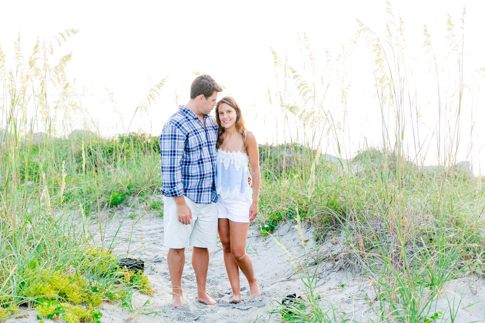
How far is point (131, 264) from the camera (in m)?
3.553
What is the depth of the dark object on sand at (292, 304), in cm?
269.3
